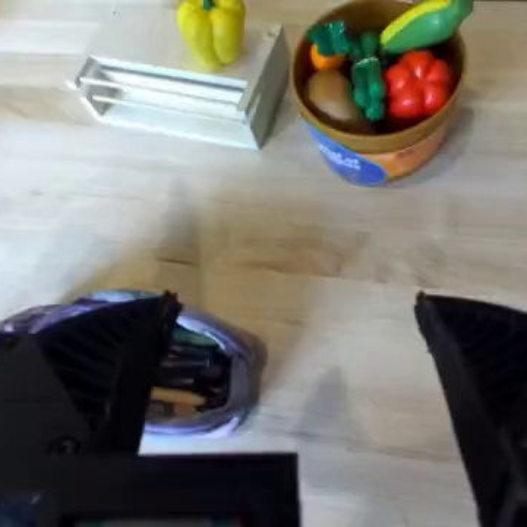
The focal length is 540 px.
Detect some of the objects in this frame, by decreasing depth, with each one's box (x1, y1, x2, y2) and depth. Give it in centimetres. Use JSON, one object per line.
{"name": "white wooden crate", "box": [70, 6, 290, 149], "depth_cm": 52.1}
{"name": "yellow toy bell pepper", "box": [177, 0, 246, 70], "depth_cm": 45.6}
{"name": "orange toy vegetable", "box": [310, 44, 345, 70], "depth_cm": 43.4}
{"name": "brown bucket", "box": [290, 0, 466, 186], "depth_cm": 42.6}
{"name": "brown toy potato", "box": [306, 70, 373, 133], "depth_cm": 41.7}
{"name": "red toy bell pepper", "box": [385, 50, 452, 122], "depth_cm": 40.4}

